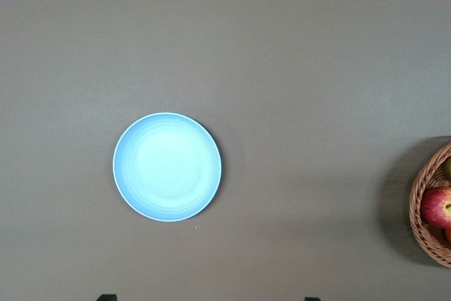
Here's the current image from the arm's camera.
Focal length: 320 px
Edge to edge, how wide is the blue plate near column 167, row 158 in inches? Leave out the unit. 7.8
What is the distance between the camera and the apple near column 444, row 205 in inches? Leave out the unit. 20.5
